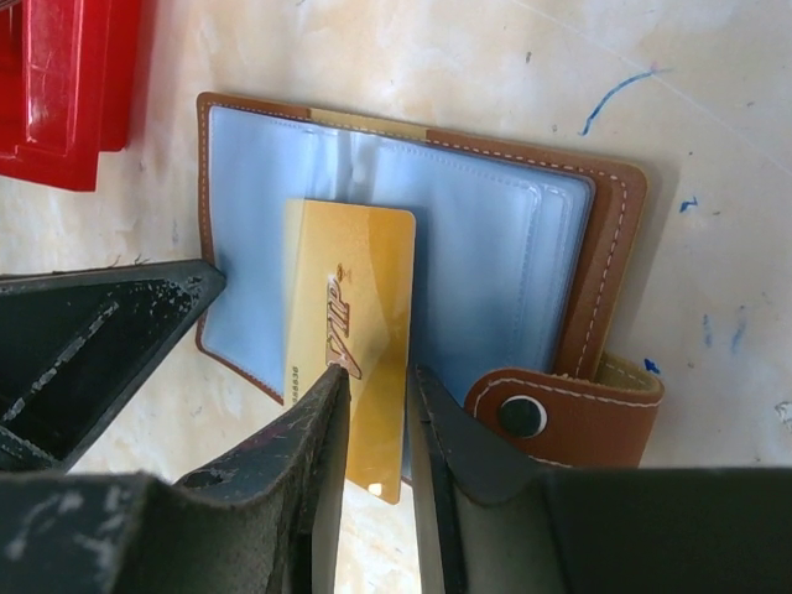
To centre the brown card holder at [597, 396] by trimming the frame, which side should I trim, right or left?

left

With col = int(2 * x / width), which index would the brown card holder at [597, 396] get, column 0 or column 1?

column 1

